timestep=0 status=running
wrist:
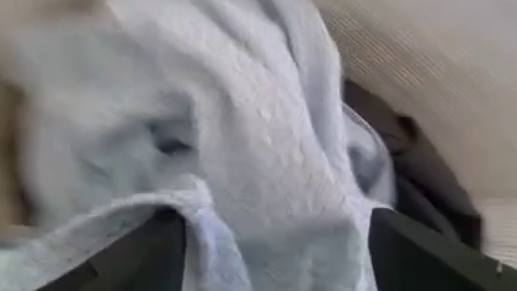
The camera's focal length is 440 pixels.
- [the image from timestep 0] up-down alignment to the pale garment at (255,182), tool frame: up 0.1 cm
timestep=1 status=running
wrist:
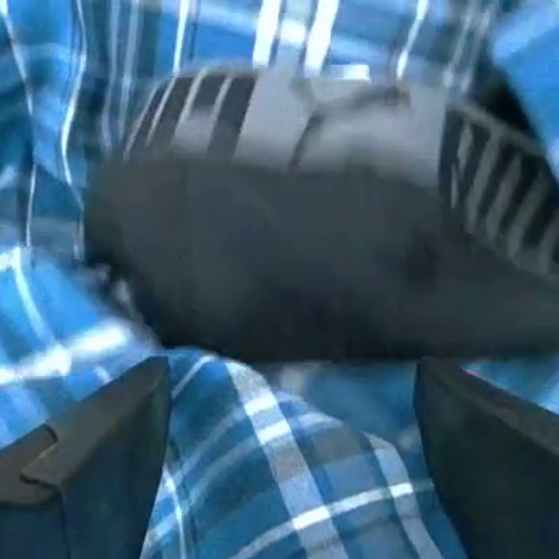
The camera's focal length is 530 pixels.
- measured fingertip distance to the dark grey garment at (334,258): 2.9 cm
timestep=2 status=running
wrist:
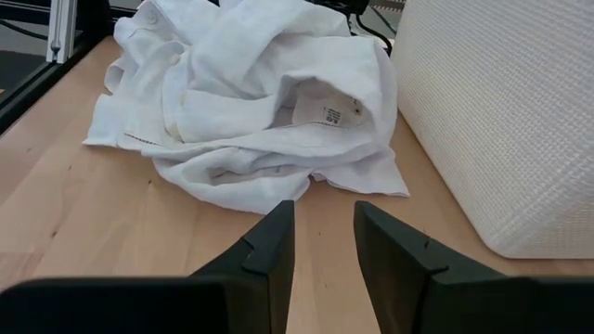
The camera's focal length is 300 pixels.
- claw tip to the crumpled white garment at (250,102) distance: 21.3 cm
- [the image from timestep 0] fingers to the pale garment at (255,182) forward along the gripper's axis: 2.7 cm
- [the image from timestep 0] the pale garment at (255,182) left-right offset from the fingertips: left 0.5 cm
